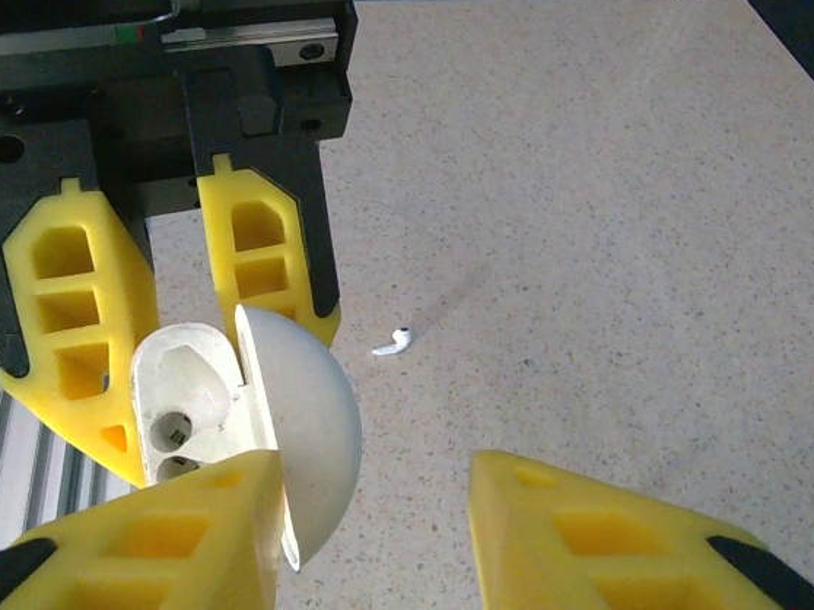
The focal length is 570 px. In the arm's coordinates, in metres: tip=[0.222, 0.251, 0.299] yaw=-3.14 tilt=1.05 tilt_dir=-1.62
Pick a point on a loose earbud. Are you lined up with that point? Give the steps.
Loose earbud: pixel (400, 340)
Going straight down, the gripper lands at: (373, 488)
Gap right in the image ~ 0.043 m
Gap up in the image ~ 0.163 m
Image right, in the arm's axes = (cos(yaw), sin(yaw)) = (cos(-3.14), sin(-3.14)) = (-1.000, -0.002)
Image up, in the arm's axes = (-sin(yaw), cos(yaw)) = (0.002, -1.000)
Move = gap right * image right + gap up * image up = 0.043 * (-1.000, -0.002) + 0.163 * (0.002, -1.000) = (-0.043, -0.163) m
New position = tip + move = (0.222, 0.251) + (-0.043, -0.163) = (0.179, 0.088) m
Length of the move = sqrt((-0.043)**2 + (-0.163)**2) = 0.169 m
Lined up (within 0.02 m)? 0.169 >= 0.02, so no
